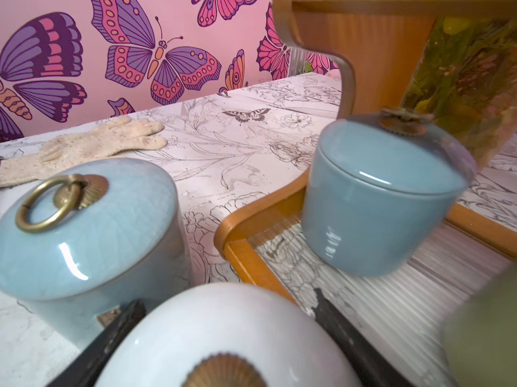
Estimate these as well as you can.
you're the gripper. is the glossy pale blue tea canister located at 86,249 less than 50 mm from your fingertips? no
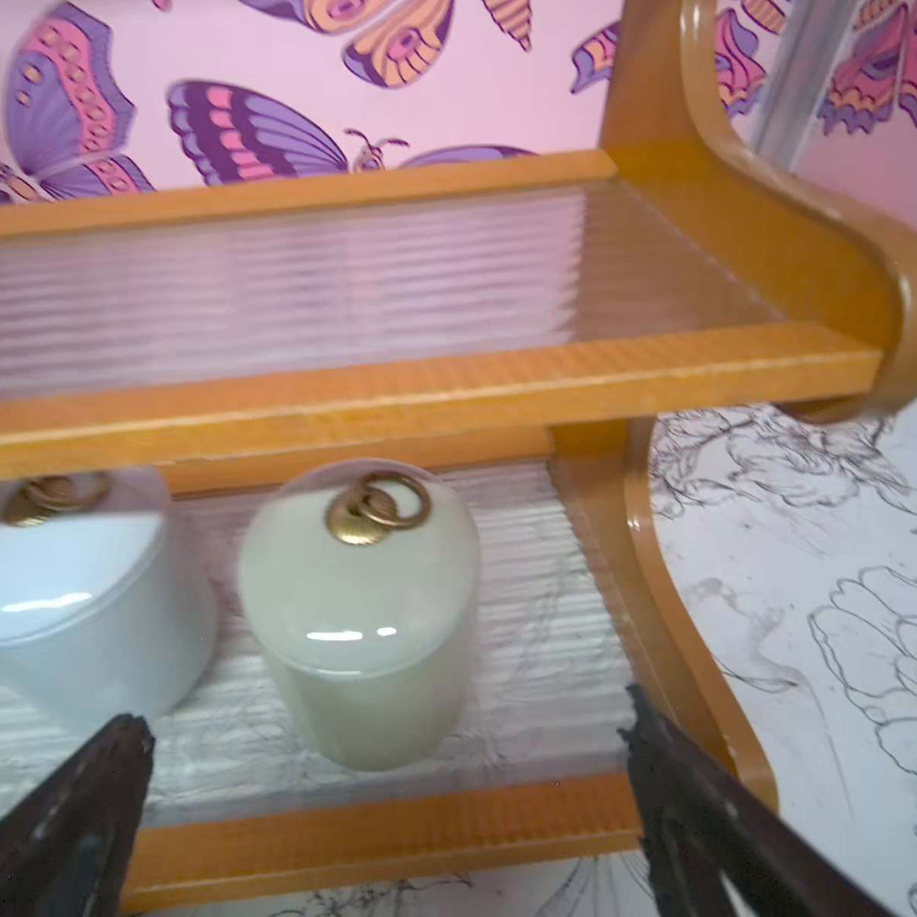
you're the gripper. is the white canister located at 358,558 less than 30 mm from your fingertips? no
